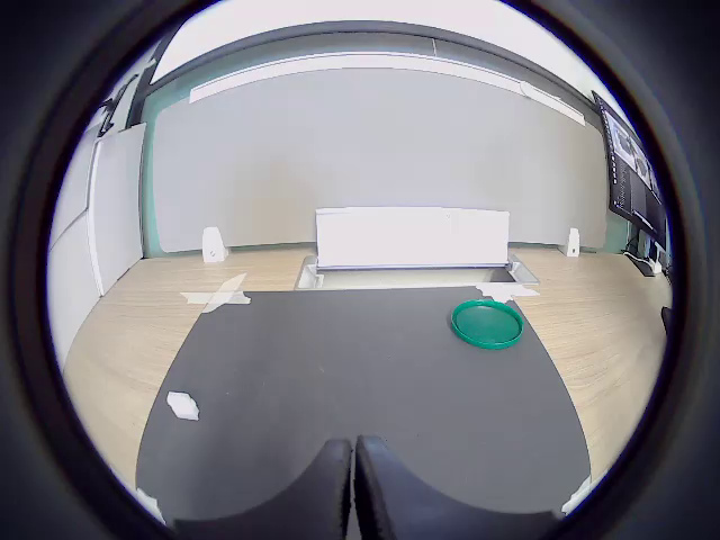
(1) depth from camera for the green lid at (486, 323)
Use millimeters.
Solution: 319
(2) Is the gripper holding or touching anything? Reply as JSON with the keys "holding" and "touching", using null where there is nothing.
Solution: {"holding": null, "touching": null}
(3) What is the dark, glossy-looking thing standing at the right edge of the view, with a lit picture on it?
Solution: A monitor screen
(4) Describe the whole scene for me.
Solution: A wide, round-edged view looks across a light wood desk with a dark mat taped onto it and a pale grey partition behind. A shallow round green lid or dish lies near the mat's far right corner, and a screen stands at the right. The dark tips of a gripper reach in from the bottom.
(5) Please determine how far apart the spot at (183, 406) and the green lid at (486, 323) are. Use millimeters.
Solution: 312
(6) Is the spot at (183, 406) less than 100 mm from the camera? Reply YES or NO.
Solution: NO
(7) Give the depth of the surface at (423, 316) relative to the camera. Use millimeters.
Solution: 339
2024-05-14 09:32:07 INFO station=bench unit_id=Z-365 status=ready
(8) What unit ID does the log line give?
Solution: Z-365
